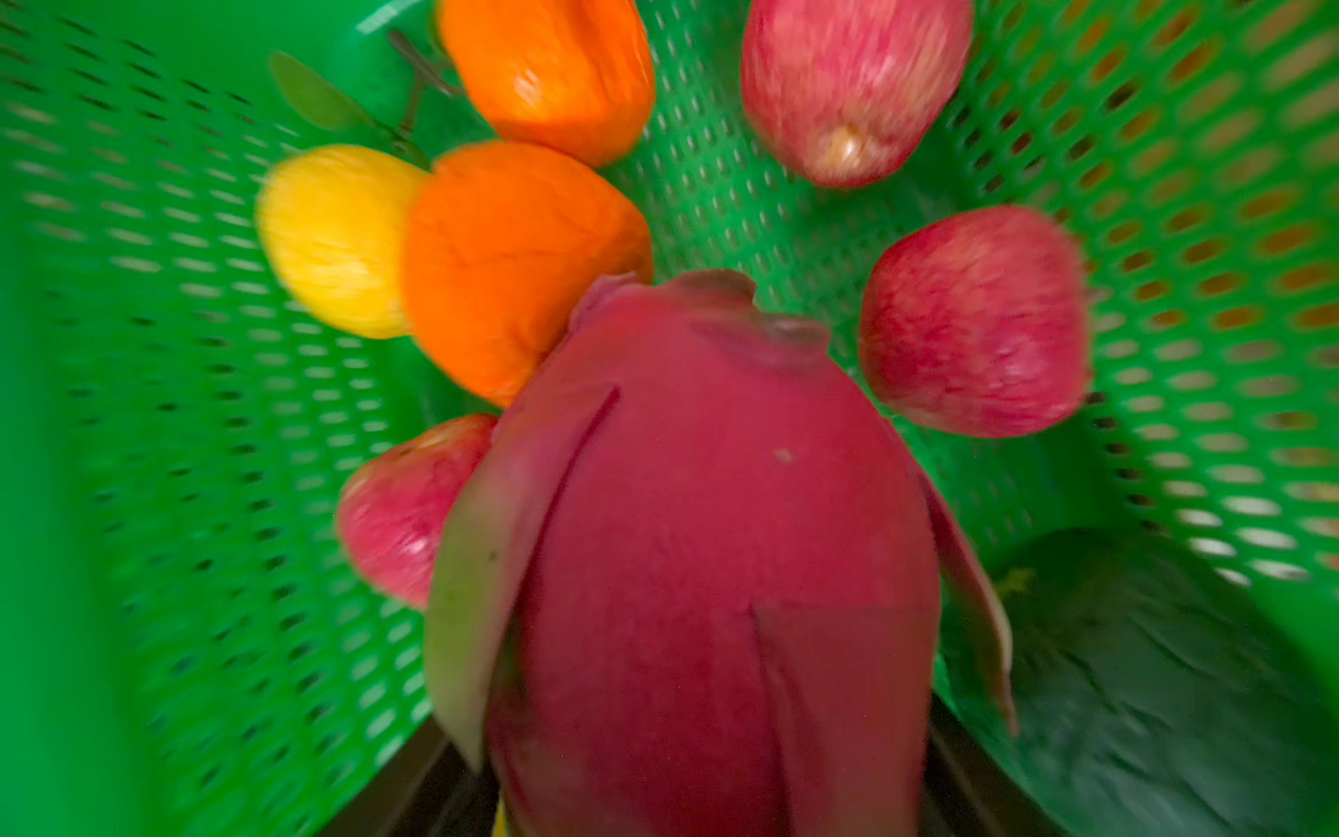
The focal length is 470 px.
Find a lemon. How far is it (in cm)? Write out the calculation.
Location: (337, 196)
Edge pixels: (325, 322), (348, 145)
Apparent size = √((348 - 325)² + (322 - 145)²) = 178 px
Physical size ≈ 4.8 cm
Depth = focal length · physical size / apparent size = 470 · 4.8 / 178 = 12.7 cm
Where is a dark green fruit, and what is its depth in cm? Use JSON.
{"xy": [1178, 736], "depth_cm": 8.7}
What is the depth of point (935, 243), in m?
0.112
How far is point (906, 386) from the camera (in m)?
0.118
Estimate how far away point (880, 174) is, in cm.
13.7
